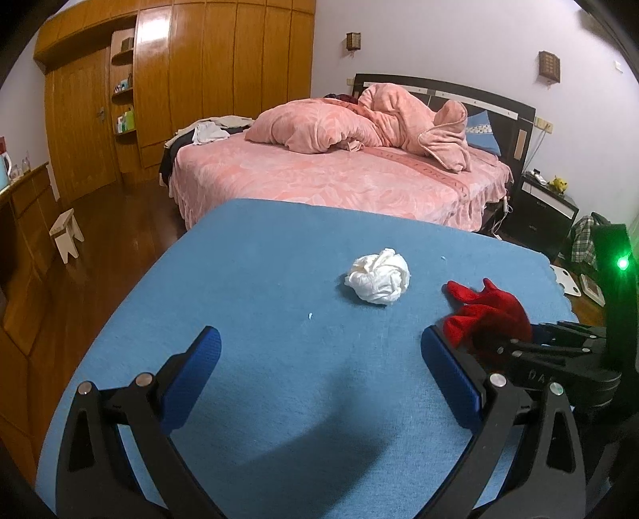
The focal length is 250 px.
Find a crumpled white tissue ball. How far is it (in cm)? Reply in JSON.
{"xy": [378, 280], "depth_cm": 19.6}
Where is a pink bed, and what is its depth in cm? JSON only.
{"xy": [340, 176], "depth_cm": 64.3}
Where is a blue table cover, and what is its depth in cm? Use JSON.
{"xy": [260, 260], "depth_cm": 27.0}
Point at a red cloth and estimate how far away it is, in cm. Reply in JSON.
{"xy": [485, 310], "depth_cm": 17.7}
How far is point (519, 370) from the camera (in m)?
0.10
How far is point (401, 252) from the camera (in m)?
0.29
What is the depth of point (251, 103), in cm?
248.8
